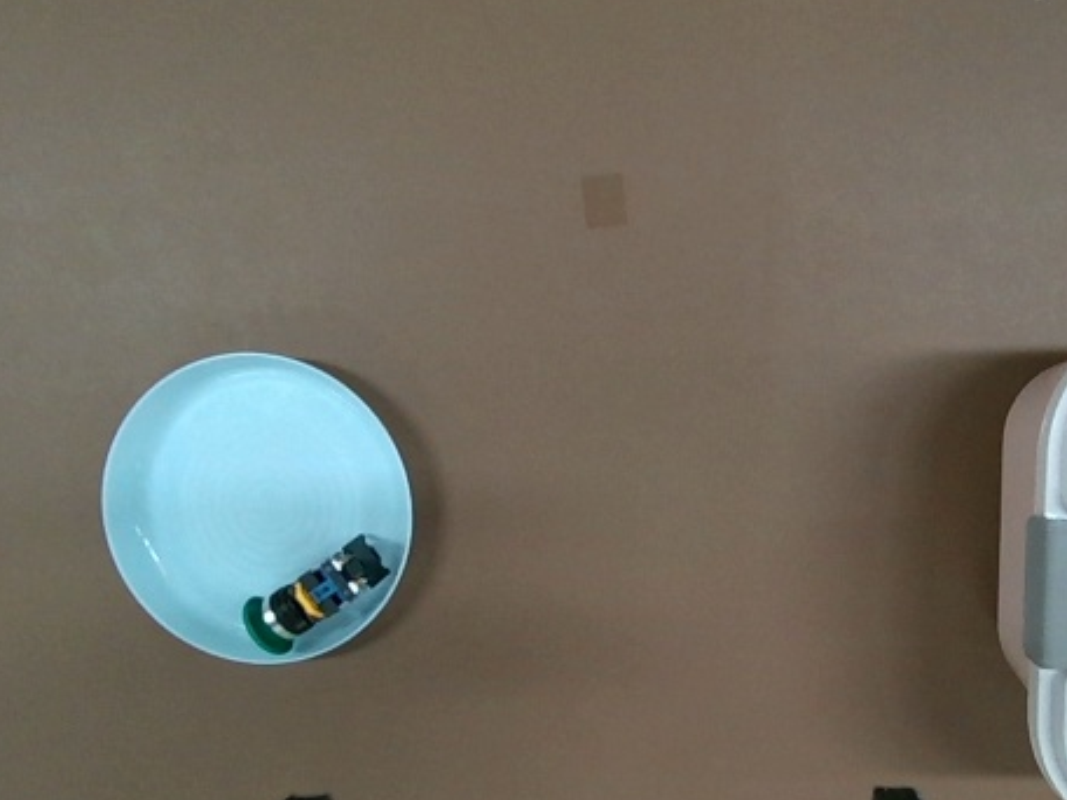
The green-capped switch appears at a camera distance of 20 inches.
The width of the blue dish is 7 inches.
